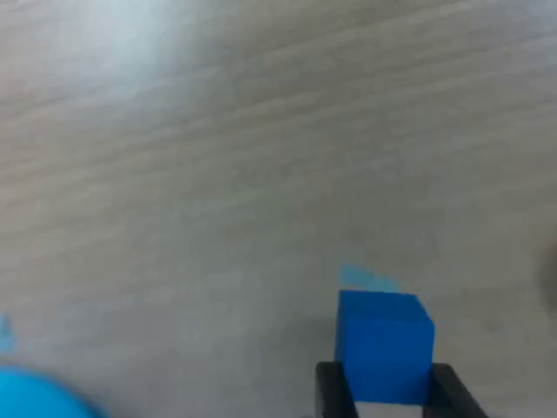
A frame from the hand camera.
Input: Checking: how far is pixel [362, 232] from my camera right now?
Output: Approx. 20.0cm
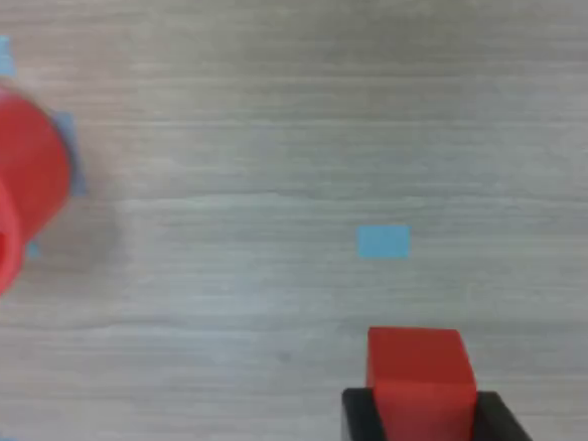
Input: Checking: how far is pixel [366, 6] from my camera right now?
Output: Approx. 27.2cm
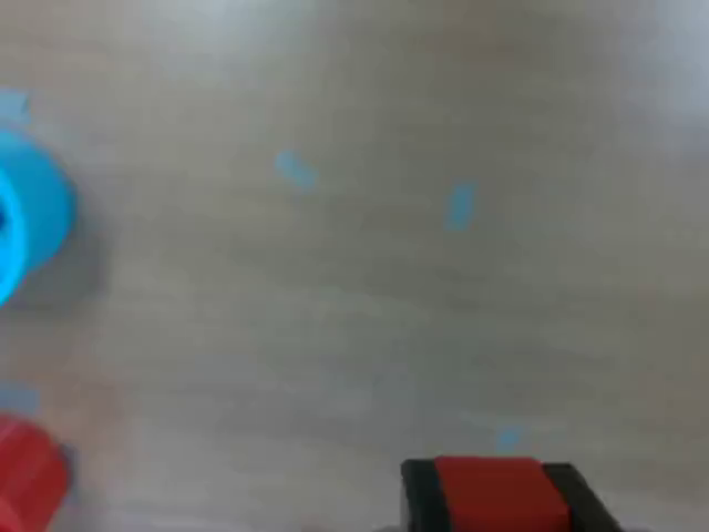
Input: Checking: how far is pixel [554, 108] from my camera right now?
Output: Approx. 35.9cm
